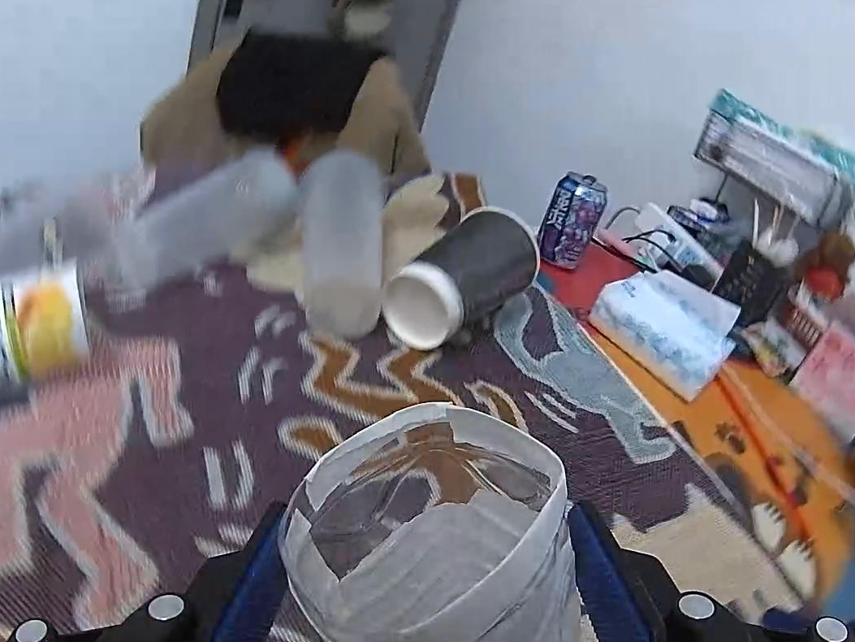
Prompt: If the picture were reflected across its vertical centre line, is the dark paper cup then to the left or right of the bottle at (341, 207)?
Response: Left.

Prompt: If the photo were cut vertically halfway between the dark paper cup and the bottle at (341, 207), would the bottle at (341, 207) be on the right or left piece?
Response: Left.

